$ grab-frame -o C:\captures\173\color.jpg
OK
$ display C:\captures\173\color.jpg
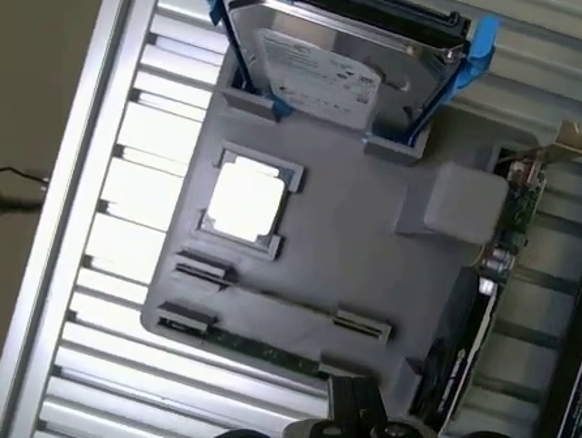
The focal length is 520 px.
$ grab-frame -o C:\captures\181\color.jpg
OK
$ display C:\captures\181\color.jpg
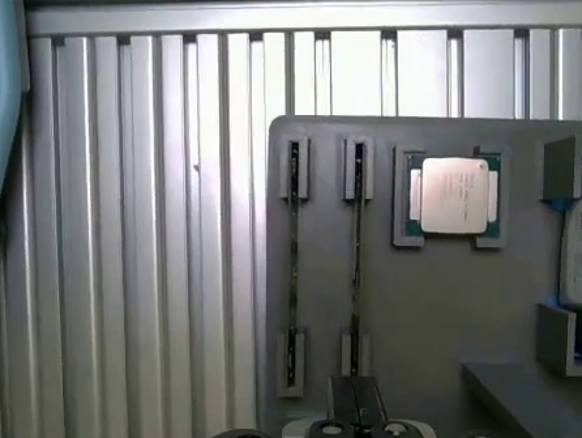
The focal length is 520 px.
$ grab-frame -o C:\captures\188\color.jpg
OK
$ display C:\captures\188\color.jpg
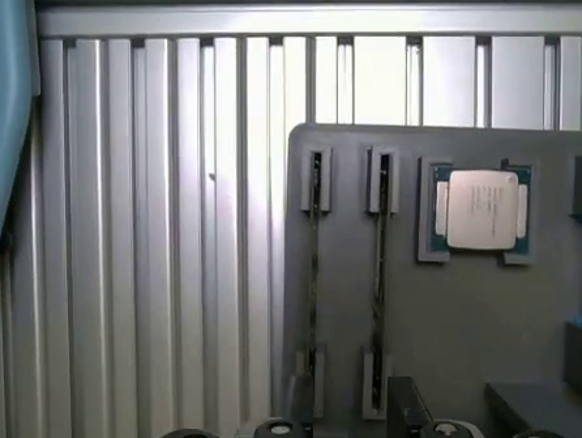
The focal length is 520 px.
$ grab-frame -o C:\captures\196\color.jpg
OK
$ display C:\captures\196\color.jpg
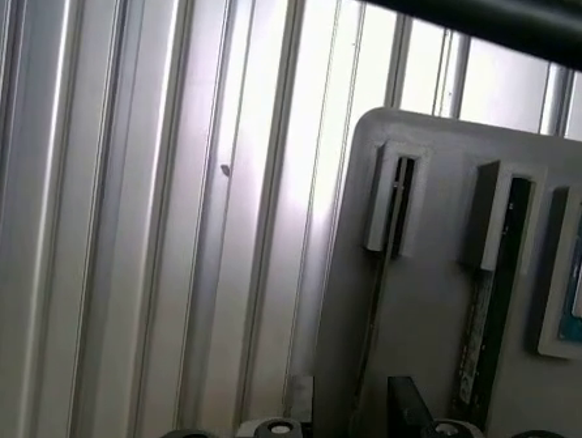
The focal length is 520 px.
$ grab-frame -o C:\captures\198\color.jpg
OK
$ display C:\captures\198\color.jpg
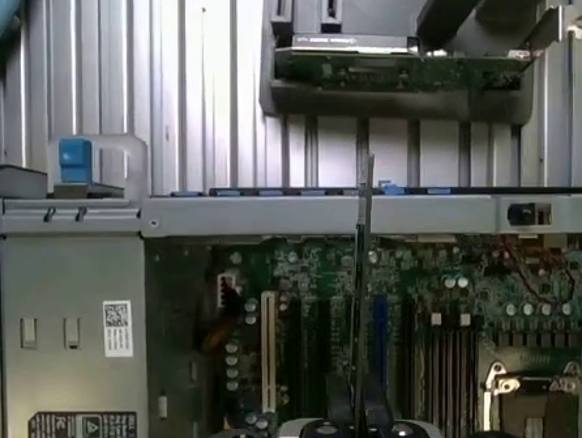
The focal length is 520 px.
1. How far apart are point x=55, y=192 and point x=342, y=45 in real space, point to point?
Estimated: 187 mm.
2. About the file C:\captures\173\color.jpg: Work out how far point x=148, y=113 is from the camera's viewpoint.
That's 360 mm.
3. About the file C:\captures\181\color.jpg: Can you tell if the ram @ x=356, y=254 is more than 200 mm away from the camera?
Yes.
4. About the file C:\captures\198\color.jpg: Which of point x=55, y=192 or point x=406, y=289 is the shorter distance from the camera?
Point x=55, y=192 is closer.
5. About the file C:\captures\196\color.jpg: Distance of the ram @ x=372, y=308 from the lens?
It's about 180 mm away.
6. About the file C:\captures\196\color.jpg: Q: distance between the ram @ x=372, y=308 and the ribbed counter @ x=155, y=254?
That's roughly 84 mm.
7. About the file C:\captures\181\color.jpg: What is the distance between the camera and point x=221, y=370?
The depth is 314 mm.
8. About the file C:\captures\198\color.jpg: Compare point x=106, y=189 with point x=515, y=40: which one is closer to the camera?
Closer: point x=106, y=189
